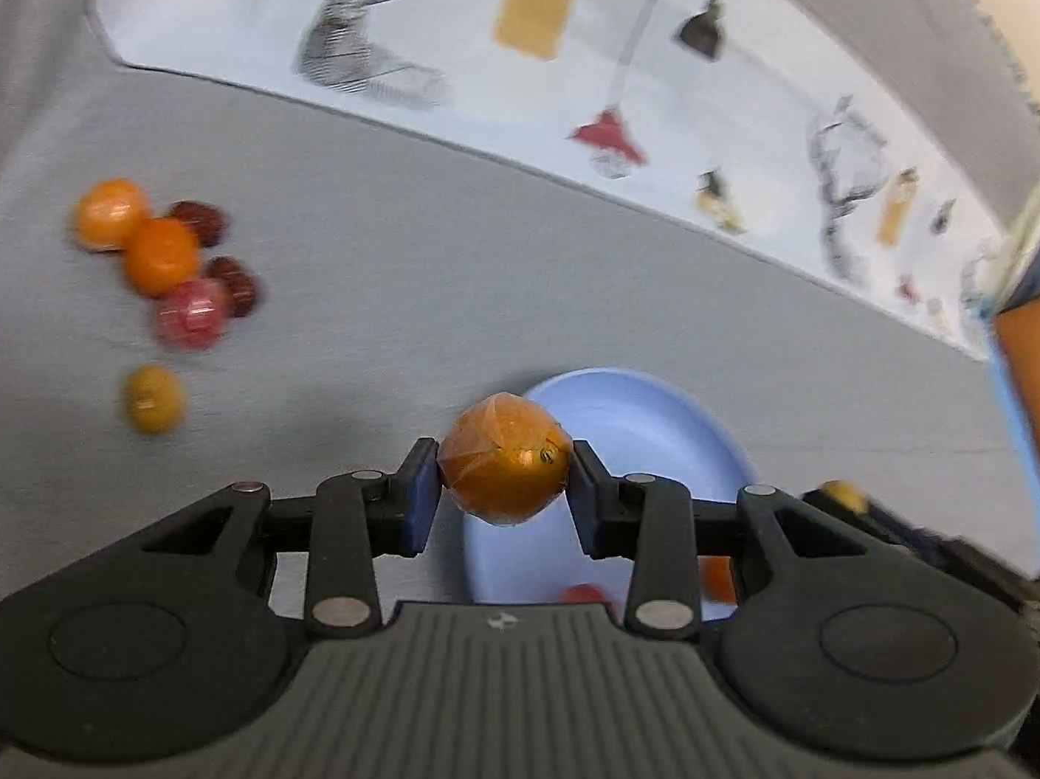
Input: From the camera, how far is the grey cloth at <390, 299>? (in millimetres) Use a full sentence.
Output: The distance between the lens and the grey cloth at <390, 299> is 297 millimetres.
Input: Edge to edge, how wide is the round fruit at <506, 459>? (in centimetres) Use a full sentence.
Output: To fit around the round fruit at <506, 459>, the fingers should spread 3.4 centimetres.
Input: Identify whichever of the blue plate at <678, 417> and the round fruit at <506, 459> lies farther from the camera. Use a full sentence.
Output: Of the blue plate at <678, 417> and the round fruit at <506, 459>, the more distant from the viewpoint is the blue plate.
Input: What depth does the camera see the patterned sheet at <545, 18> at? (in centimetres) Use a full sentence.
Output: The camera is separated from the patterned sheet at <545, 18> by 43.9 centimetres.
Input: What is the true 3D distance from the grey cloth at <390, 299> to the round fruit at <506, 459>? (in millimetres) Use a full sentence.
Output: The grey cloth at <390, 299> and the round fruit at <506, 459> sit about 182 millimetres from each other.
